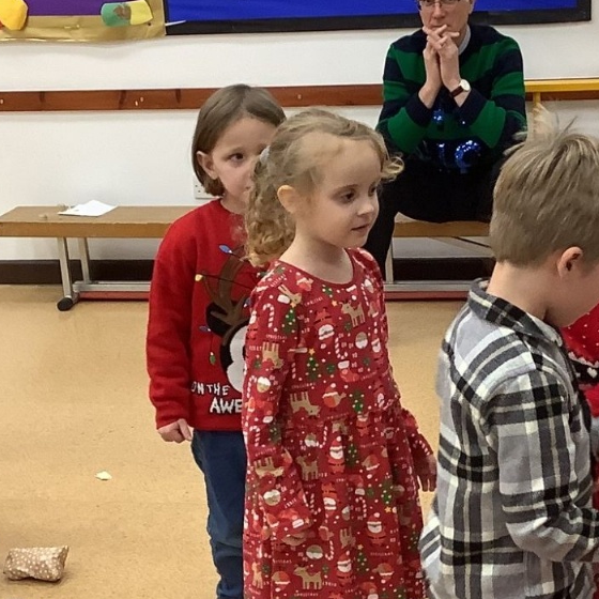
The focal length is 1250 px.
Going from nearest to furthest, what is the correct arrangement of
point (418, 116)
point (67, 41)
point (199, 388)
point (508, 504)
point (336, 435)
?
point (508, 504) → point (336, 435) → point (199, 388) → point (418, 116) → point (67, 41)

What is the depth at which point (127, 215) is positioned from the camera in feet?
15.3

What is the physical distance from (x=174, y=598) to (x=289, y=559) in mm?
876

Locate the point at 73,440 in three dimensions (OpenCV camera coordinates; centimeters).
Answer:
(-64, 40, 358)

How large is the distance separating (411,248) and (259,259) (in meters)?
2.75

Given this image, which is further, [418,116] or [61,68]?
[61,68]

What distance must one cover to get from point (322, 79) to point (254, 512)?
292cm

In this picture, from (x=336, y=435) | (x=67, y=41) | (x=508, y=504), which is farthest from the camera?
(x=67, y=41)

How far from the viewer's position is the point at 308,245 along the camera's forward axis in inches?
73.0

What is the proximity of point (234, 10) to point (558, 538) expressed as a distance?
137 inches

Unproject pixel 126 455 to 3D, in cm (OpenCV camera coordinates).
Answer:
(-47, 43, 344)

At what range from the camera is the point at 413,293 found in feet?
15.1

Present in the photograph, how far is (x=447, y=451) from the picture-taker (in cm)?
152

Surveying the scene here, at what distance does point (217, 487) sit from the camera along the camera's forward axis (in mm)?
2375

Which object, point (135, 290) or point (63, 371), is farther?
point (135, 290)

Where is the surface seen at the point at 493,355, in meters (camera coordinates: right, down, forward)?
(0.23, 0.06, 1.44)

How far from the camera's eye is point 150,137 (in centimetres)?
484

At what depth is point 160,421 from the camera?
7.62 ft

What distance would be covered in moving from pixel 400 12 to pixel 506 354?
3215 millimetres

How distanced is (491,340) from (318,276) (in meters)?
0.45

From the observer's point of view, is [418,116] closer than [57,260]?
Yes

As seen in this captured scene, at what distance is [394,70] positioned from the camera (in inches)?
161

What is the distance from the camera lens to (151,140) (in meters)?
4.84
